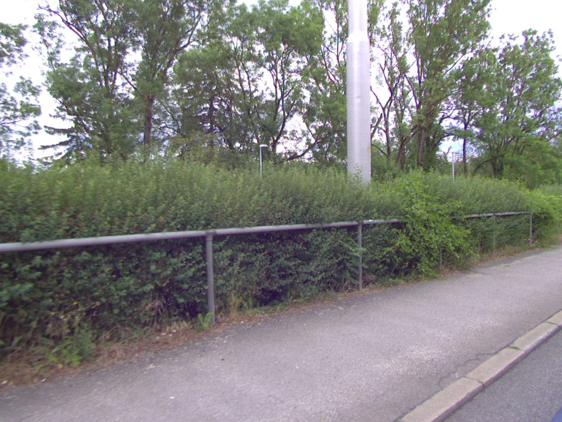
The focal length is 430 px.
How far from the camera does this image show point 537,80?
40.7 metres

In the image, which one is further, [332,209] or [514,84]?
[514,84]

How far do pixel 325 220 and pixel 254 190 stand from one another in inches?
37.8

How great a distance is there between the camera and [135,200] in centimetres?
405

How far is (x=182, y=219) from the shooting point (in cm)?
405

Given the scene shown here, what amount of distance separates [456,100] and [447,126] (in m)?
2.85

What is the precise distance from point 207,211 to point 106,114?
19.2 meters

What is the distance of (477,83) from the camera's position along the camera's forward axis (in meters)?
37.5

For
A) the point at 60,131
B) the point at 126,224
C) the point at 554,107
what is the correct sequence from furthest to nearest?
the point at 60,131 > the point at 554,107 > the point at 126,224

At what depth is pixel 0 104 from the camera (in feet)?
104

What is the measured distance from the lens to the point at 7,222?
2944mm

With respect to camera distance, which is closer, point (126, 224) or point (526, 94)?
point (126, 224)

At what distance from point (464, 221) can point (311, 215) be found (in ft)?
15.3

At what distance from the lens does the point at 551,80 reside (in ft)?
144

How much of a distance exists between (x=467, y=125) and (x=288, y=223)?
133ft

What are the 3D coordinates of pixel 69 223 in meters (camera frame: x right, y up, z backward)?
(-1.72, -0.10, -3.33)

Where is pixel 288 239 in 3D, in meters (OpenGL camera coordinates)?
(0.08, -0.32, -5.15)

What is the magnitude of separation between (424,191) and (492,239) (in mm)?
2410

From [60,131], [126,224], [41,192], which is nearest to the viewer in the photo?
[41,192]

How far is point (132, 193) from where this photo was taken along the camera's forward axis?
4.23 metres

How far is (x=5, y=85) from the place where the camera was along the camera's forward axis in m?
29.0

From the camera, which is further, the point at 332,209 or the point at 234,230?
the point at 332,209

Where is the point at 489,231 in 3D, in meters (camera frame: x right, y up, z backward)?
(4.30, -0.39, -9.34)
